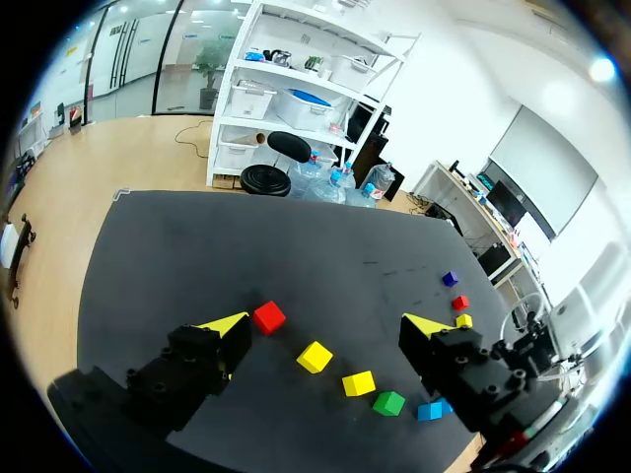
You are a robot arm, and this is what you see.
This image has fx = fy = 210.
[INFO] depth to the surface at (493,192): 2.02 m
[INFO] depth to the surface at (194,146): 1.71 m
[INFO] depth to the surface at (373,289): 0.38 m
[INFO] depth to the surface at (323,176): 1.40 m
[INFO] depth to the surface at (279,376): 0.22 m
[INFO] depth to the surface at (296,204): 0.46 m
